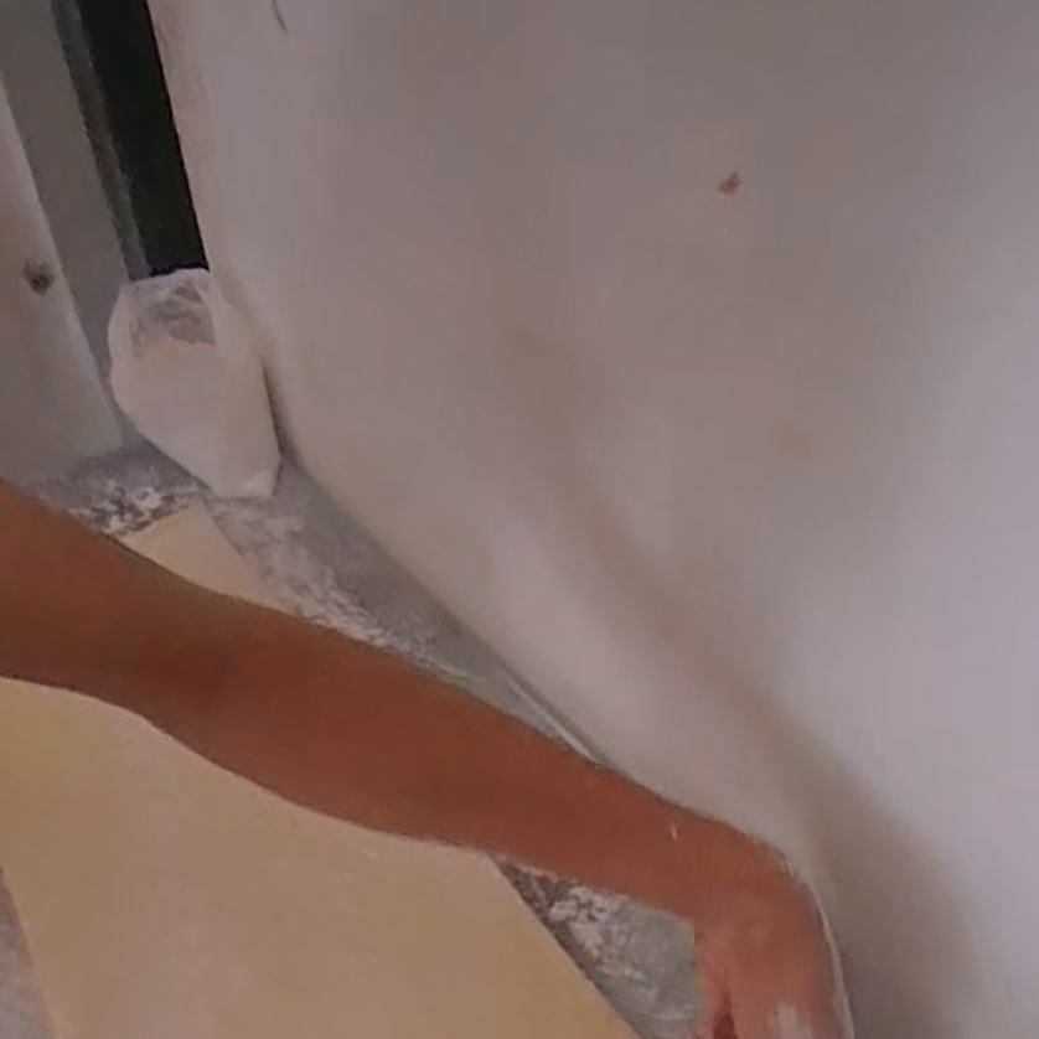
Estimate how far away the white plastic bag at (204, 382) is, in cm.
81.0
